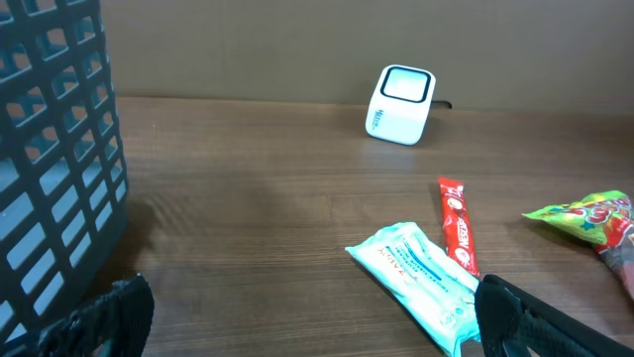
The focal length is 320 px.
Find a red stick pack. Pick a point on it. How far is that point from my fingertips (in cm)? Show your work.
Where the fingertips would meet: pixel (315, 293), depth ≈ 9.5 cm
Red stick pack: pixel (457, 223), depth ≈ 35.5 cm
Forward = object depth − fingertip depth = 35.5 − 9.5 = 26.0 cm
Right of the fingertips ≈ 15.4 cm
Down from the fingertips ≈ 1.5 cm
Total distance = √(forward² + right² + down²) = √(26.0² + 15.4² + 1.5²) = 30.3 cm
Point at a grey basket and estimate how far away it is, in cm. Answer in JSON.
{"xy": [62, 163], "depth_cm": 21.2}
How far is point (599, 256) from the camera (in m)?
0.347
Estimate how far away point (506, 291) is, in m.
0.081
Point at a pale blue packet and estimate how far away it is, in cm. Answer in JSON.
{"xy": [426, 279], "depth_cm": 27.5}
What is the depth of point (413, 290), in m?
0.263
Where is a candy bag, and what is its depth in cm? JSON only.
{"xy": [580, 217], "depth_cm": 34.7}
